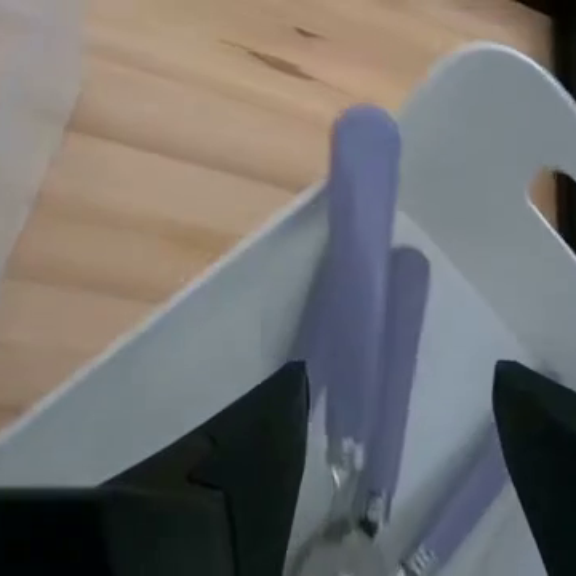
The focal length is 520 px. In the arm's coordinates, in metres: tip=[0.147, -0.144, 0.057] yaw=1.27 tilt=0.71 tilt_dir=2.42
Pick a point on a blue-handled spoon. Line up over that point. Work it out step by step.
Blue-handled spoon: pixel (360, 272)
Spot straight below the gripper: (343, 394)
Gap right in the picture ≈ -0.002 m
Gap up in the picture ≈ 0.031 m
Picture right, in the arm's axes = (cos(yaw), sin(yaw)) = (cos(1.27), sin(1.27)) = (0.296, 0.955)
Picture up, in the arm's axes = (-sin(yaw), cos(yaw)) = (-0.955, 0.296)
Move = gap right · picture right + gap up · picture up = -0.002 · (0.296, 0.955) + 0.031 · (-0.955, 0.296) = (-0.030, 0.007) m
Target = tip + move = (0.147, -0.144) + (-0.030, 0.007) = (0.117, -0.137) m
Distance to move = √((-0.030)² + 0.007²) = 0.031 m
Lined up to begin with (within 0.02 m)? 0.031 ≥ 0.02, so no
